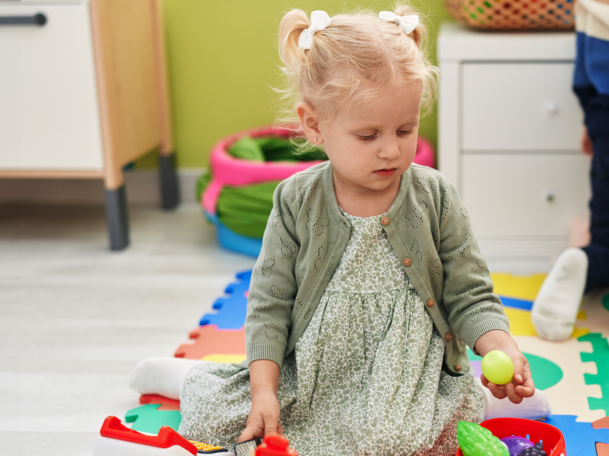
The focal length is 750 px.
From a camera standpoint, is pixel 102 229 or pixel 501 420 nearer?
pixel 501 420

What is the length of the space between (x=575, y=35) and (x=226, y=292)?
84 cm

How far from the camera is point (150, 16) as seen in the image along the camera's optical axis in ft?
6.32

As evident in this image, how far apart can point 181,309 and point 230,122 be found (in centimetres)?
81

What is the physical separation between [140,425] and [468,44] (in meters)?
0.96

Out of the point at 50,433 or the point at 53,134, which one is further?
the point at 53,134

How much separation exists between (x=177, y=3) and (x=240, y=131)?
37 cm

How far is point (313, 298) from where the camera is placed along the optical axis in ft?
2.85

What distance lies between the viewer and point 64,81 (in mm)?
1614

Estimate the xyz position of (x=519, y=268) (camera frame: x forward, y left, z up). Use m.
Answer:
(1.52, -0.44, -0.08)

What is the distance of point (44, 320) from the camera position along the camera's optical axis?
1.37 m

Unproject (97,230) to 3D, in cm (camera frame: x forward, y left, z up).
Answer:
(191, 51, -1)

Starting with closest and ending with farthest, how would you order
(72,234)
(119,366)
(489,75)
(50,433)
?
1. (50,433)
2. (119,366)
3. (489,75)
4. (72,234)

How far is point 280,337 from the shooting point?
0.87 metres

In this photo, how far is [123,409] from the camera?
105cm

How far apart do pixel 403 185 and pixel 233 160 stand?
2.75 feet

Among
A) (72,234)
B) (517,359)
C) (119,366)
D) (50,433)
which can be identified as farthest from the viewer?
(72,234)

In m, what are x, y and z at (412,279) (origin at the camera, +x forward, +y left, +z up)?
(0.86, -0.12, -0.06)

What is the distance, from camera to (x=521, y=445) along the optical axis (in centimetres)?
81

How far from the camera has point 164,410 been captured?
1.02 m

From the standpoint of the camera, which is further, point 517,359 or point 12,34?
point 12,34

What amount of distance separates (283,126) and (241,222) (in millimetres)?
546

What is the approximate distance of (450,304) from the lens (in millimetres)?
886
